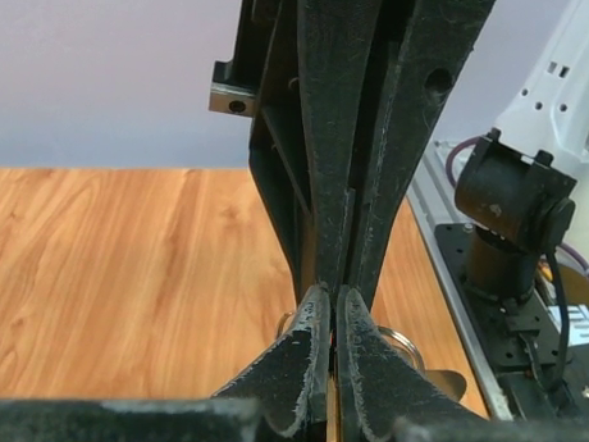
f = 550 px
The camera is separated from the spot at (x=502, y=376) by 43.4 cm.
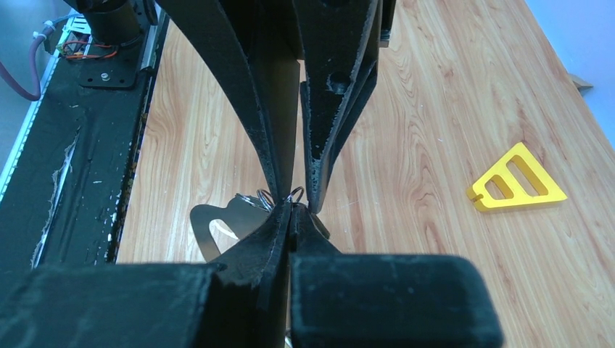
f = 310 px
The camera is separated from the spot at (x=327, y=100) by 10.9 cm.
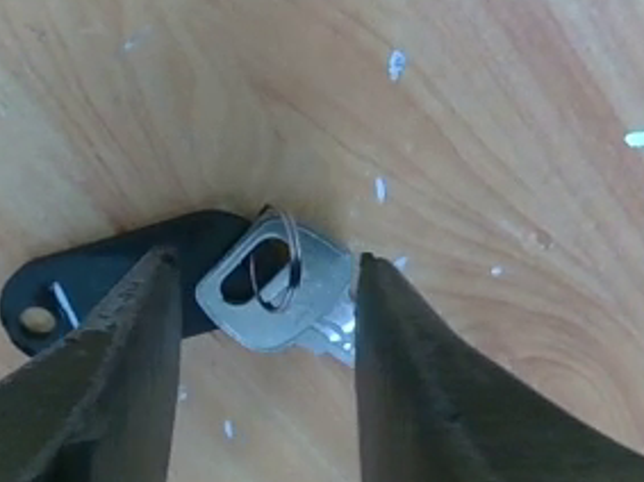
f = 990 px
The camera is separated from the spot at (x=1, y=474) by 7.1 cm.
